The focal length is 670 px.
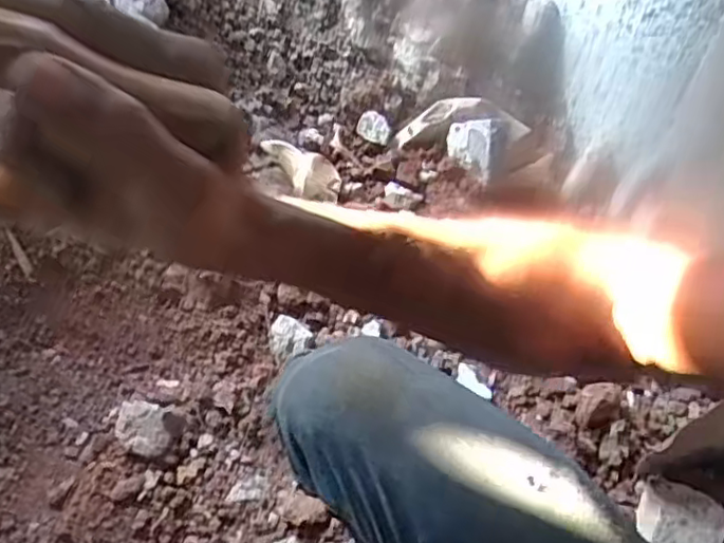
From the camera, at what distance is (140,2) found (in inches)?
36.45

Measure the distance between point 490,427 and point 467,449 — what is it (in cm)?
3.1

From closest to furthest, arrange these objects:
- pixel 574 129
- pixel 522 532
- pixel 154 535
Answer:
pixel 522 532, pixel 154 535, pixel 574 129

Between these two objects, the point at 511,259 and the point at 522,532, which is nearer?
the point at 522,532

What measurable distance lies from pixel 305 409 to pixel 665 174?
2.628 feet

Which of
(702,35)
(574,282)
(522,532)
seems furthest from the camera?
(702,35)

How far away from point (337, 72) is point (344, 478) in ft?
2.597

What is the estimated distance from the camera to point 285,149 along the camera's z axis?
962mm

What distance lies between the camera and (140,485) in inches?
27.45

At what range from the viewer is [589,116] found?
109.5 cm

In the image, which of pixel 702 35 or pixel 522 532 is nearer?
pixel 522 532

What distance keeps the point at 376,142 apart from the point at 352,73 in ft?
0.414

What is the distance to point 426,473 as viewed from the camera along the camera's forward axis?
0.413m

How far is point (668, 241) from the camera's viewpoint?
1.097 m

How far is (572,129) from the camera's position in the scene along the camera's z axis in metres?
1.130

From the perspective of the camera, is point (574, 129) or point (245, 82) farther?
point (574, 129)

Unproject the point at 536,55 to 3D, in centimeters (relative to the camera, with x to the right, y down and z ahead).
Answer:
(28.9, -35.8, 110.0)

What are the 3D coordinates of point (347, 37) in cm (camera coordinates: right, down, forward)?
(-2.3, -37.8, 108.8)

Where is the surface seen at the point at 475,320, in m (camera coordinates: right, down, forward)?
(0.060, 0.026, 0.352)

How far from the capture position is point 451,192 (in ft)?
3.232

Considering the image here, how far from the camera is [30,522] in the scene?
2.150 ft

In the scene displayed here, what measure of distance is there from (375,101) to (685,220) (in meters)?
0.529

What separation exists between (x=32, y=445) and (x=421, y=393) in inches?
18.44
